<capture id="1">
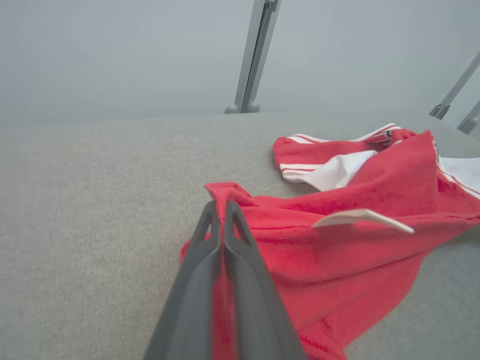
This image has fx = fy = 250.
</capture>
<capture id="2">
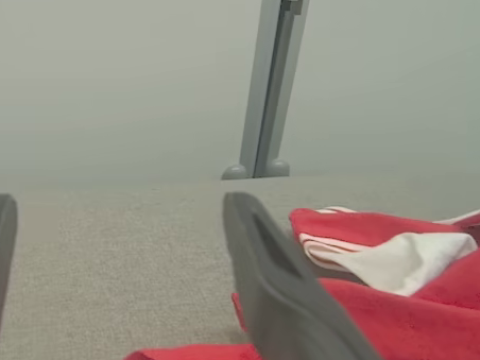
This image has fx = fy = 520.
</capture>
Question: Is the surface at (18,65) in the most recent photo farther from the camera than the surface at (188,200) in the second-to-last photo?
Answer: Yep.

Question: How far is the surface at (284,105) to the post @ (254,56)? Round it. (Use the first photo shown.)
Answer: 8 inches.

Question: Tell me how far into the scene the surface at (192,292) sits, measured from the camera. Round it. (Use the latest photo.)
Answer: 13 inches.

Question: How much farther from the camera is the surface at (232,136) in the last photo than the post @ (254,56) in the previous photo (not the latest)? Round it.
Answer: 6 inches.

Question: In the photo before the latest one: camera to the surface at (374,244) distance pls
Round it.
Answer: 8 inches.

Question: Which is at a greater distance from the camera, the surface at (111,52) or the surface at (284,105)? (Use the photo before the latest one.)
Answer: The surface at (284,105).

